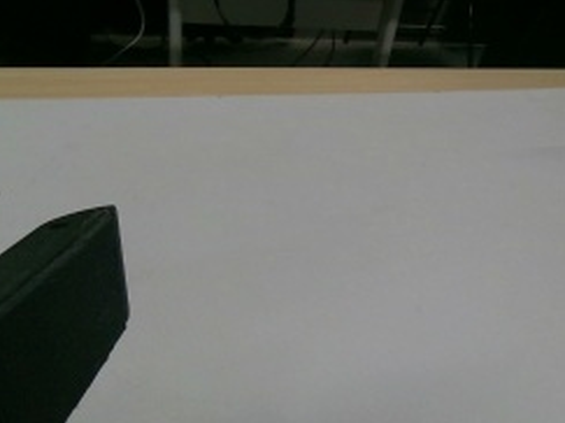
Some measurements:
Prompt: Which is further off, the spot at pixel (x=161, y=391) or the spot at pixel (x=222, y=300)?
A: the spot at pixel (x=161, y=391) B: the spot at pixel (x=222, y=300)
Response: B: the spot at pixel (x=222, y=300)

Prompt: Now determine: the spot at pixel (x=15, y=319) or the spot at pixel (x=8, y=149), which is farther from the camera?
A: the spot at pixel (x=8, y=149) B: the spot at pixel (x=15, y=319)
Response: A: the spot at pixel (x=8, y=149)

Prompt: I'd like to know which is nearer the camera: the spot at pixel (x=359, y=91) or the spot at pixel (x=463, y=238).
A: the spot at pixel (x=359, y=91) B: the spot at pixel (x=463, y=238)
Response: B: the spot at pixel (x=463, y=238)

Prompt: Can you tell if the spot at pixel (x=466, y=347) is more than 560 millimeters away from the camera?
A: No B: Yes
Response: A: No

Prompt: dist the spot at pixel (x=359, y=91) to the spot at pixel (x=8, y=149)?
A: 296 millimeters B: 105 millimeters C: 176 millimeters
Response: A: 296 millimeters

Prompt: Measure the spot at pixel (x=15, y=319) to the spot at pixel (x=161, y=391), straight line.
A: 145 millimeters B: 92 millimeters
Response: A: 145 millimeters

